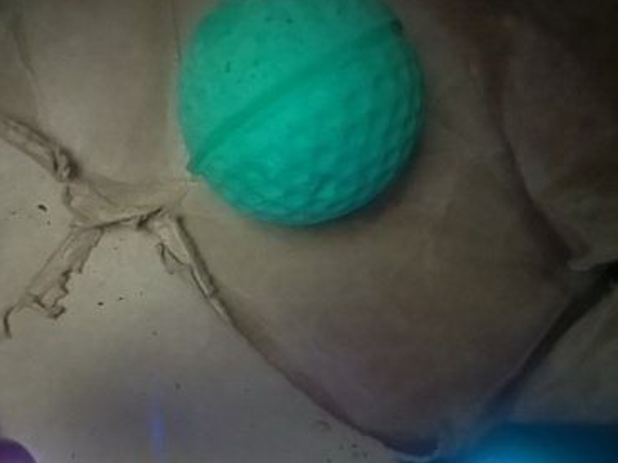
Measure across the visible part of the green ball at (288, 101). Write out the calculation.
Physical size ≈ 4.0 cm
Edges: (181, 124), (422, 74)
Apparent size = √((422 − 181)² + (124 − 74)²) = 246 px
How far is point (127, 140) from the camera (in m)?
0.11
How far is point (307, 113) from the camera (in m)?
0.08
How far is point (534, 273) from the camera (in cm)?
11.1
